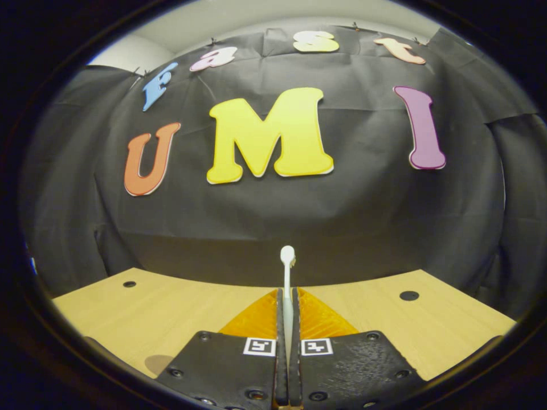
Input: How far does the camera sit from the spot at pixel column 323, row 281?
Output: ~46.3 cm.
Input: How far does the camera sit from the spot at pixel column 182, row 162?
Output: ~50.2 cm.
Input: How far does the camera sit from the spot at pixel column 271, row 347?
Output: ~5.9 cm.
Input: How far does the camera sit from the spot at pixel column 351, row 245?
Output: ~43.6 cm.
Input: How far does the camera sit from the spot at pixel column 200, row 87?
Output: ~52.4 cm.
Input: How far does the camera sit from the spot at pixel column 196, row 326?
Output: ~27.9 cm.
